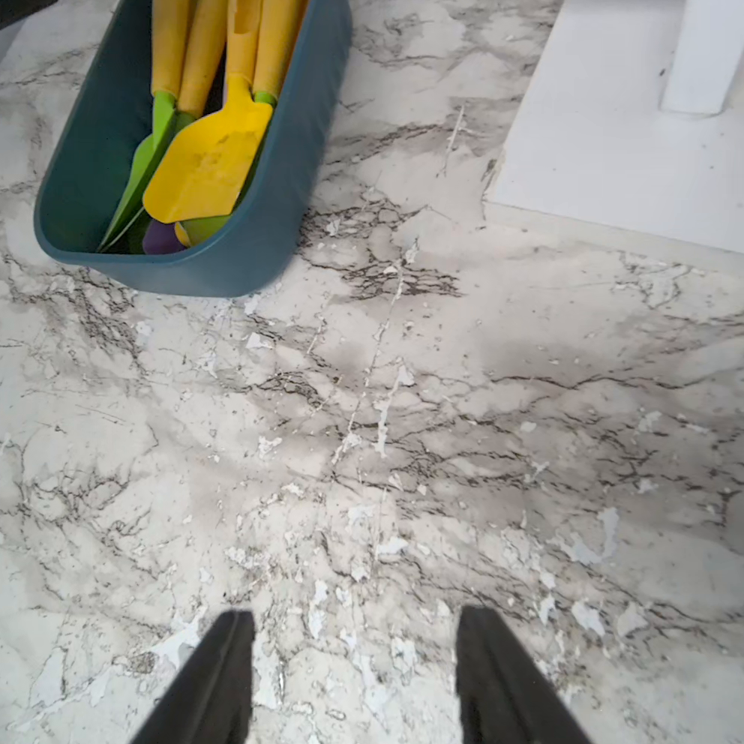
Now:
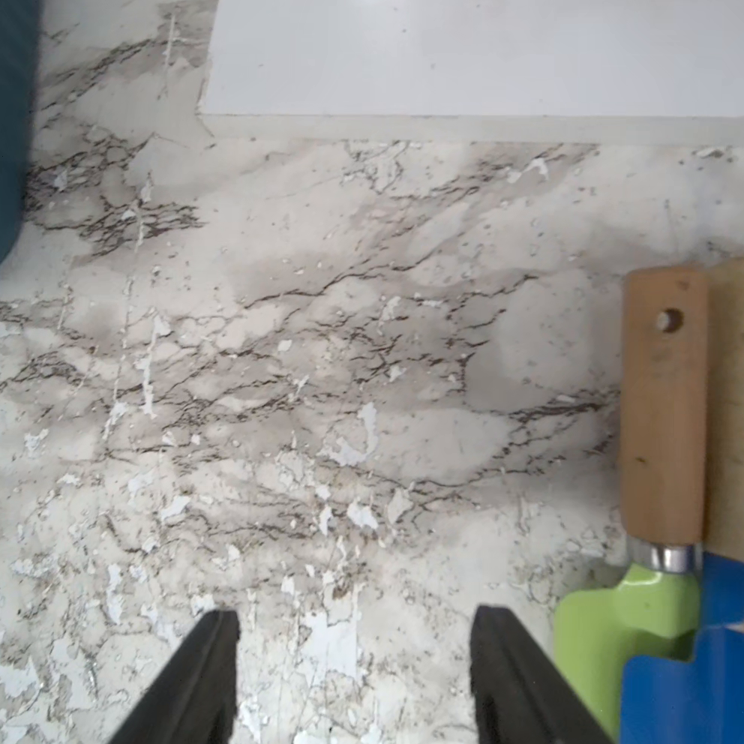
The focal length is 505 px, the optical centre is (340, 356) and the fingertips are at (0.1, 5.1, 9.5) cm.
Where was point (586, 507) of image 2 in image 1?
out of view
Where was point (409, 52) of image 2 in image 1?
[716, 187]
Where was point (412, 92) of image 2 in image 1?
[712, 225]
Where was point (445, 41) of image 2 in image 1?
out of view
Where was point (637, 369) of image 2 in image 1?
out of view
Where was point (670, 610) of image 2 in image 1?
out of view
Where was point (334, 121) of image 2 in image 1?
[621, 234]
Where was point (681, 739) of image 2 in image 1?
out of view
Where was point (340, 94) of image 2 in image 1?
[633, 211]
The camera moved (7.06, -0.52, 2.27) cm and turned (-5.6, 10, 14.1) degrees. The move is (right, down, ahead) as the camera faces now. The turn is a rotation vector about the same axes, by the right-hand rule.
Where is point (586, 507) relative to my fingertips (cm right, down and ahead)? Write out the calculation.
Same point in image 1: out of view, so can't triangulate
Depth by eye ≈ 18.0 cm
Right of the camera ≈ 8.7 cm
Down from the camera ≈ 5.0 cm
Offset = (right, down, depth) - fingertips = (8.7, 5.0, 18.0) - (0.1, 5.1, 9.5) = (8.6, -0.1, 8.5) cm
Between the fingers? no
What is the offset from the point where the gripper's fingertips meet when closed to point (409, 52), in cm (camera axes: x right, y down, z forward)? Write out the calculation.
Same point in image 1: (716, 187)
Lens distortion: small
Without the rotation = (716, 187) rotated by (5.6, -10, -14.1) degrees = (554, 78)
Shift in x = 554 - 409 = 145 px
Pixels from centre = 554 - 340 = 214 px
Depth = (focal length · move right - pixels from centre · move ahead) / shift = (505 · 7.06 - 214 · 2.27) / 145 = (3565.3 - 485.78) / 145 = 3079.52 / 145 = 21.2 cm
Right of the camera ≈ 2.9 cm
Down from the camera ≈ -11.9 cm
Offset = (right, down, depth) - fingertips = (2.9, -11.9, 21.2) - (0.1, 5.1, 9.5) = (2.8, -17.0, 11.7) cm
Between the fingers? no
